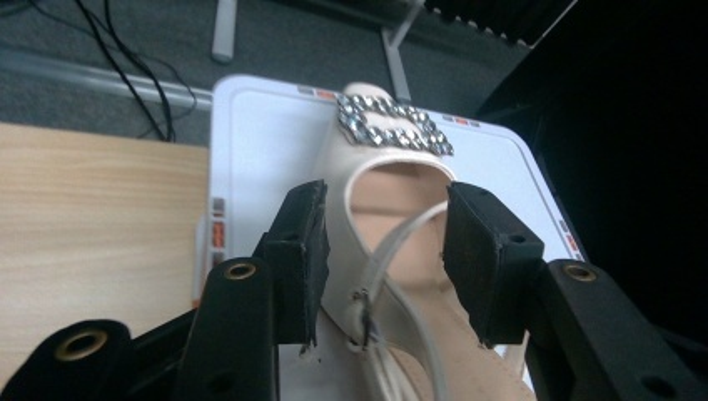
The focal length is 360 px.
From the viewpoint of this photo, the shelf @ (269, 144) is 19.2 cm away.
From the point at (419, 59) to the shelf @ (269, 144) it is 181.4 cm.
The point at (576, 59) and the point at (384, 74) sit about 76.8 cm from each other.
